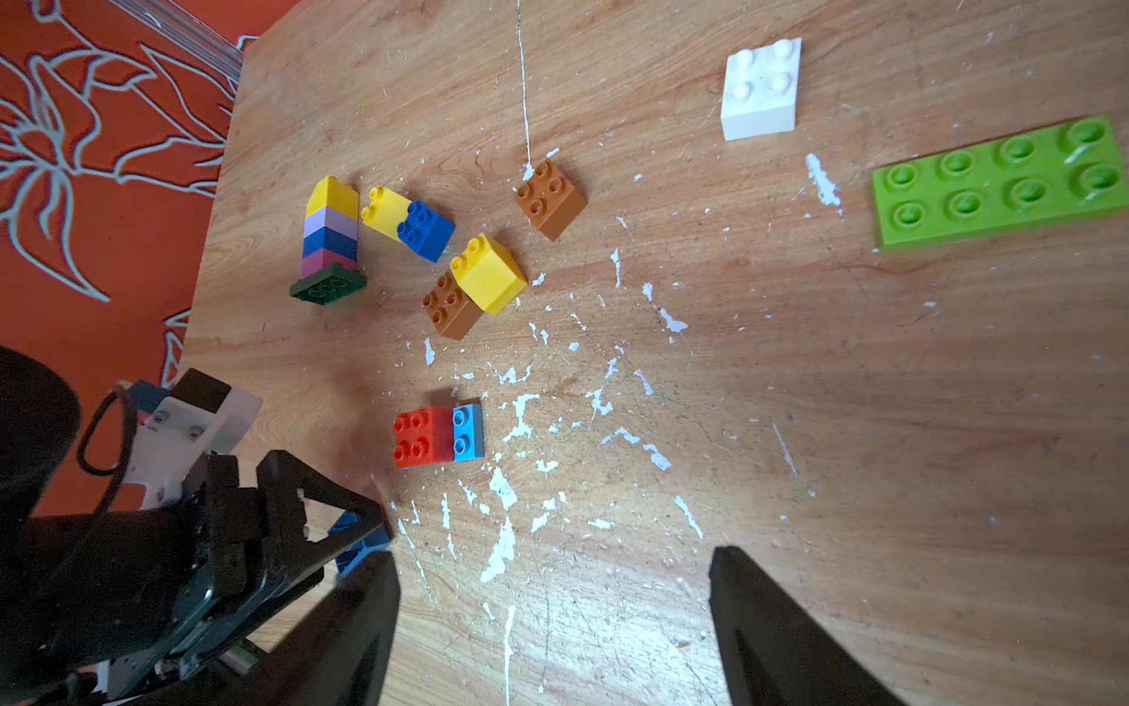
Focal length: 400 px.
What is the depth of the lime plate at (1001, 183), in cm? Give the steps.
Actual size ≈ 3.4 cm
Edge pixels: (991, 140), (1007, 231)
Size in the image = √((1007 - 991)² + (231 - 140)²) = 92 px
Distance from the camera = focal length · actual size / size in the image = 400 · 3.4 / 92 = 14.8 cm
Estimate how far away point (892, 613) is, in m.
0.146
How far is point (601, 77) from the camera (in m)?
0.262
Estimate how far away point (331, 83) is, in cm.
45.8
